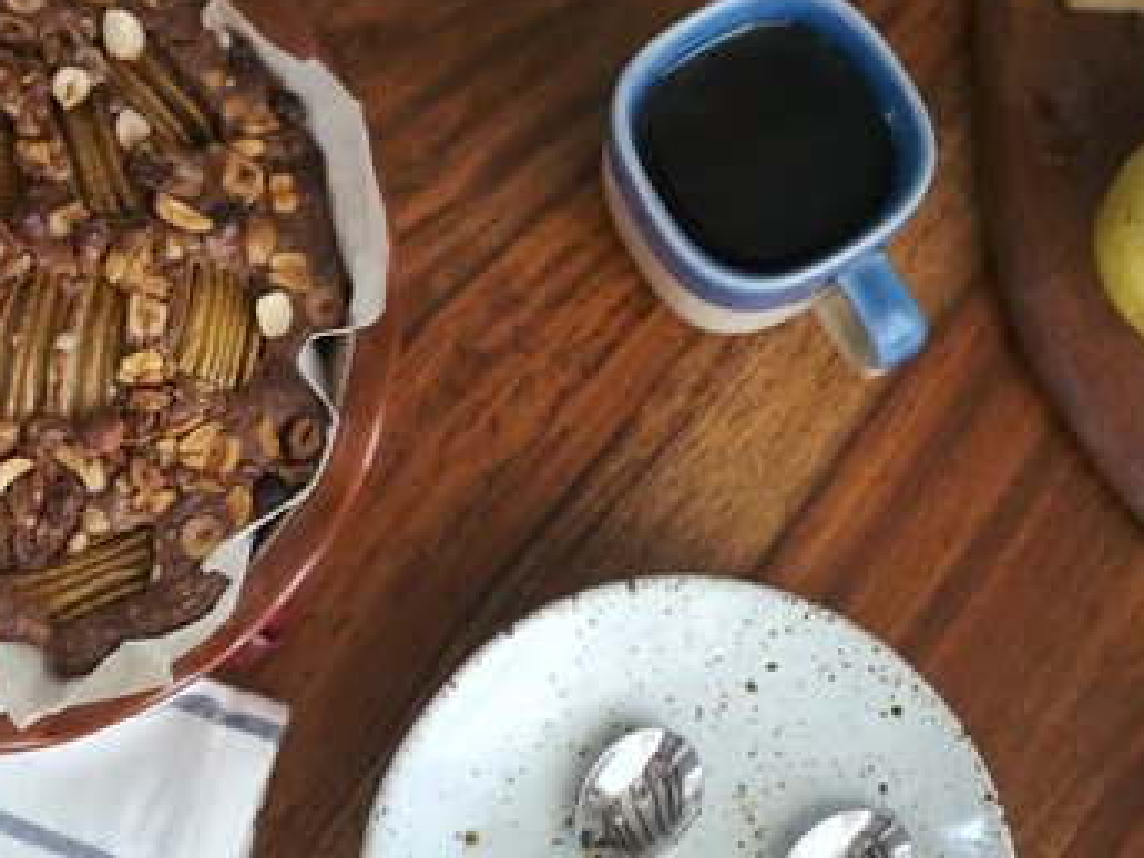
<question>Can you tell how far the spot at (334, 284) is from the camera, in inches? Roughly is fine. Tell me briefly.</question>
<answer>Close to 41 inches.</answer>
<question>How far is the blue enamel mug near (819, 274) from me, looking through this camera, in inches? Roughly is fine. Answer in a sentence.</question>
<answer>It's roughly 42 inches from the lens.</answer>
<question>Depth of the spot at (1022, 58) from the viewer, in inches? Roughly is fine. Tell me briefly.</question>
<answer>Looks like 45 inches.</answer>
